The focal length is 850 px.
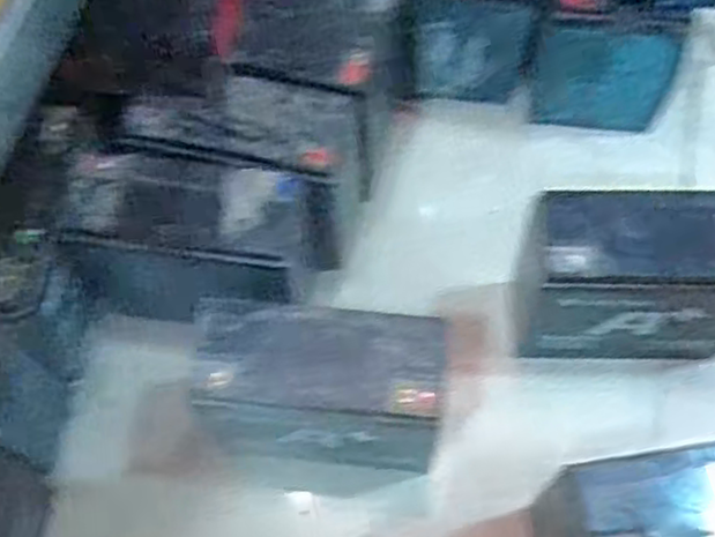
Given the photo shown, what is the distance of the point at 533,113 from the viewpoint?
2.733 ft

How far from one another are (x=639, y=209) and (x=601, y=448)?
0.237m

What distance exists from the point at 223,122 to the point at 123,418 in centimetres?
27.4

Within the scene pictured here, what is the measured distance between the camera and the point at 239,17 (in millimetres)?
658

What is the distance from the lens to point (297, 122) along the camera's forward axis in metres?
0.646

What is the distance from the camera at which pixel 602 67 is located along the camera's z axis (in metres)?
0.791

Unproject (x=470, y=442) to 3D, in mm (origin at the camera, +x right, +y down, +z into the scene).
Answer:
(100, 154, 745)

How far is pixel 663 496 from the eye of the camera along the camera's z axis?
530 mm

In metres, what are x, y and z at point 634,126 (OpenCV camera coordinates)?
(0.271, -0.139, 0.824)

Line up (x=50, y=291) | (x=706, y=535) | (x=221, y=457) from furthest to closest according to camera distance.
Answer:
(x=221, y=457) > (x=50, y=291) > (x=706, y=535)

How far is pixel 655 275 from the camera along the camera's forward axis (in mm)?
603

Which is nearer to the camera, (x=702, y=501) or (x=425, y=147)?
(x=702, y=501)

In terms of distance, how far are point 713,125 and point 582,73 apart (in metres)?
0.146

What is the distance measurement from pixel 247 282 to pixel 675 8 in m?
0.417

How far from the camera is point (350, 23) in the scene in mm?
669

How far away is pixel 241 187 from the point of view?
63.8 cm

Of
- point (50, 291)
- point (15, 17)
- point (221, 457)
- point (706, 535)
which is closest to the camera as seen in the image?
point (15, 17)

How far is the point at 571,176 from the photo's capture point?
0.861 m

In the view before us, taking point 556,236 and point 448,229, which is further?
point 448,229

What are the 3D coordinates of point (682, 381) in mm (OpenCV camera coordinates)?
(283, 99, 736)

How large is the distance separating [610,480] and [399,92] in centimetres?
41.2

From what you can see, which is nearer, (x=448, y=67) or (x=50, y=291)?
(x=50, y=291)

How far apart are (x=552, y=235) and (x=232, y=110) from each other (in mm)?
257
